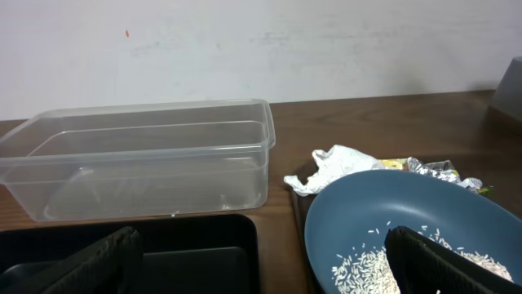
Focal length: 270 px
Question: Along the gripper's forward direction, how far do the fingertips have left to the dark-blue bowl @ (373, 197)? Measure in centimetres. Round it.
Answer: 18

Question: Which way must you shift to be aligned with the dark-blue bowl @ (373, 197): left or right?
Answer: right

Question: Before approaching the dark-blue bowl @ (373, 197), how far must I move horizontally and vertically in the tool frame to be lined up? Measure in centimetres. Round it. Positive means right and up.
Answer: [13, -12]

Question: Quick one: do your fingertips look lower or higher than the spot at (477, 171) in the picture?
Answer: lower

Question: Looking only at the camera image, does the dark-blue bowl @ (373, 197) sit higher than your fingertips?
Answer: yes

